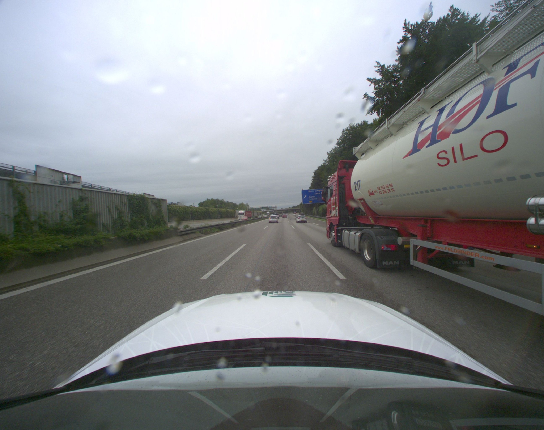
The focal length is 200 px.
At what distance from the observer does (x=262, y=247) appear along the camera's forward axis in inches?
385

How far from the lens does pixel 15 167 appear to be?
142ft

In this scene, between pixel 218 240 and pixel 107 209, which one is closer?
pixel 107 209

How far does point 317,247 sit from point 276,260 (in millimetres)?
3199

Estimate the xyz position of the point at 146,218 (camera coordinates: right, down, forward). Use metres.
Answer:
(-6.91, 0.25, 10.85)

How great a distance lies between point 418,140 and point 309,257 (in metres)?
4.84

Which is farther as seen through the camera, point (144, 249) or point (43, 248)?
point (144, 249)

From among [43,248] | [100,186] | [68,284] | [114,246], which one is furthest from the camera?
[100,186]

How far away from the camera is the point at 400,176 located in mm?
4224

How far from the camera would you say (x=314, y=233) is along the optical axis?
16766mm

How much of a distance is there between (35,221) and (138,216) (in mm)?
4273

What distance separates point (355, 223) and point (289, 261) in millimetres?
3270

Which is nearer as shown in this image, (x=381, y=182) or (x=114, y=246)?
(x=381, y=182)

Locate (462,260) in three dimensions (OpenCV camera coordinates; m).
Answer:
(2.98, 0.74, 3.26)

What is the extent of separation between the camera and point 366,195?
597 centimetres

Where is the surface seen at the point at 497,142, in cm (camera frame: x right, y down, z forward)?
(256, -81, 235)

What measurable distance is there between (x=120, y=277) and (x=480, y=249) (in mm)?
7513

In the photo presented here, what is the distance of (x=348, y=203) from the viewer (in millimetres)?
8126

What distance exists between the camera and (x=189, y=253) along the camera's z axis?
8.43m

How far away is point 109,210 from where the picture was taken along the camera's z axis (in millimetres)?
8686

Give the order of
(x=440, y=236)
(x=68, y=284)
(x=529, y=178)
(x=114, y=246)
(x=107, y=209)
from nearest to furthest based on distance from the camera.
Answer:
1. (x=529, y=178)
2. (x=440, y=236)
3. (x=68, y=284)
4. (x=114, y=246)
5. (x=107, y=209)

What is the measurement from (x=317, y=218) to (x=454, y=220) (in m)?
54.4

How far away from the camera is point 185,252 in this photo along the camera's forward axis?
8.72 metres
